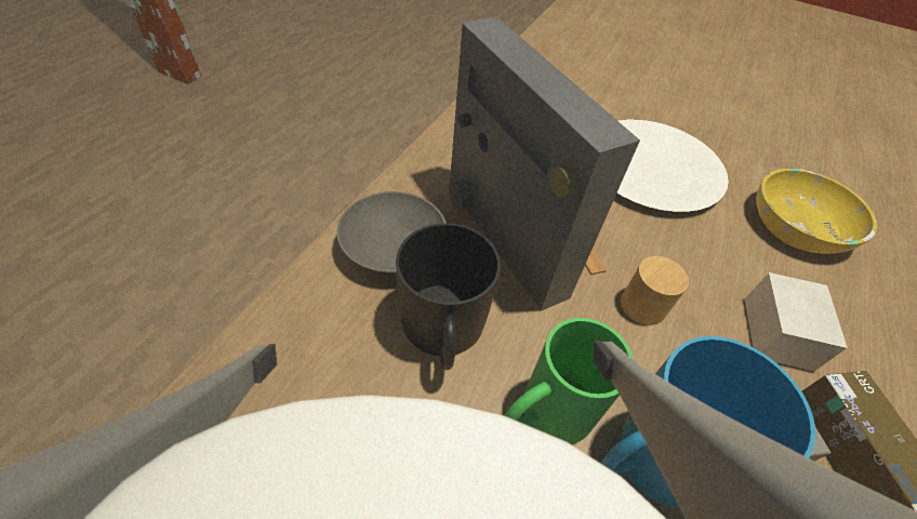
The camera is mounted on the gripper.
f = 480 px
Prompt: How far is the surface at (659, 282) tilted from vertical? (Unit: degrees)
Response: About 90 deg

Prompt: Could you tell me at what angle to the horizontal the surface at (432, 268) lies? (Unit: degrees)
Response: About 87 deg

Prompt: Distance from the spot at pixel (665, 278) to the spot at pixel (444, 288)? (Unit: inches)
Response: About 9 inches

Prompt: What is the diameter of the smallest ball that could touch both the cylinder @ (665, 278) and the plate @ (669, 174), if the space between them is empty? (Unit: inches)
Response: About 5 inches

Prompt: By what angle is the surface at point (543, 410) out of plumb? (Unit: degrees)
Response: About 0 deg

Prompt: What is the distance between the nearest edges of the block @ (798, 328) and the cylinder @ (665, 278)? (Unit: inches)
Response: About 3 inches

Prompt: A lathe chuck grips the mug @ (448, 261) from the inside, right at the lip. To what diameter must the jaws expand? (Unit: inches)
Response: About 3 inches

